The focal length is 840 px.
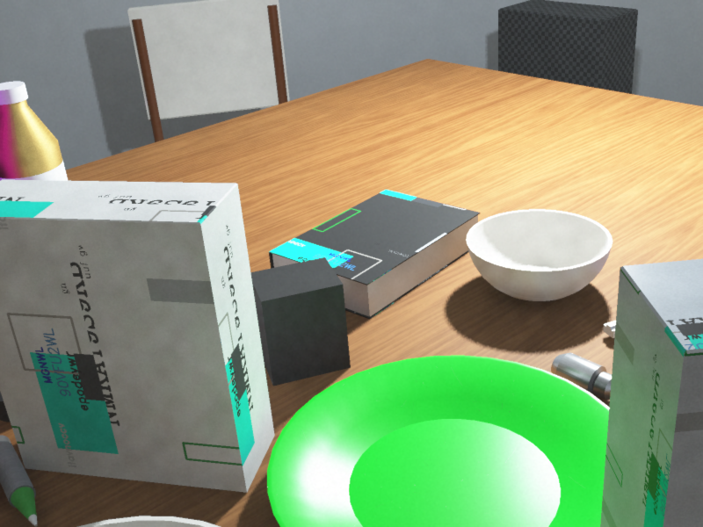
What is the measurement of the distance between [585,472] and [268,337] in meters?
0.241

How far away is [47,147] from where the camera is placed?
0.771 meters

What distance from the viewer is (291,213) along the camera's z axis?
3.064 feet

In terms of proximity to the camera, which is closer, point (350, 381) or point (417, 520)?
point (417, 520)

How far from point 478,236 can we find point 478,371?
0.187 meters

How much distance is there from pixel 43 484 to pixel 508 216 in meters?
0.452

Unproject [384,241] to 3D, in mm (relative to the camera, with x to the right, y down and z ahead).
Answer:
(30, -21, 774)

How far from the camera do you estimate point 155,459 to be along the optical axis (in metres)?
0.542

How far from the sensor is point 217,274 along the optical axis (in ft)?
1.565

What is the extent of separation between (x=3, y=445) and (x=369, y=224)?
38.3 cm

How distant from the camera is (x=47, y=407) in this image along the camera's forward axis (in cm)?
54.3

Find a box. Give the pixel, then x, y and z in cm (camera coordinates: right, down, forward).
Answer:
(132, 332), at (-12.9, 4.1, 49.8)

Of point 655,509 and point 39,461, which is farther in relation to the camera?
point 39,461

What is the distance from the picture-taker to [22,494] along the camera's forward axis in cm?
53.1

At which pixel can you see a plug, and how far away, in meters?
(583, 374), 0.589 meters

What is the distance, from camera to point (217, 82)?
8.095 ft

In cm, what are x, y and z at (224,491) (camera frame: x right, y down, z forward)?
(-8.1, 14.6, 54.1)

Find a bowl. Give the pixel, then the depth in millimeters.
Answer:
(539,251), 778 millimeters

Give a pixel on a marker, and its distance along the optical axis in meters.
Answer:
(17, 481), 0.539 meters

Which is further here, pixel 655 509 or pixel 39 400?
pixel 39 400

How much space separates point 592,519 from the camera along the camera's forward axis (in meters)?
0.478
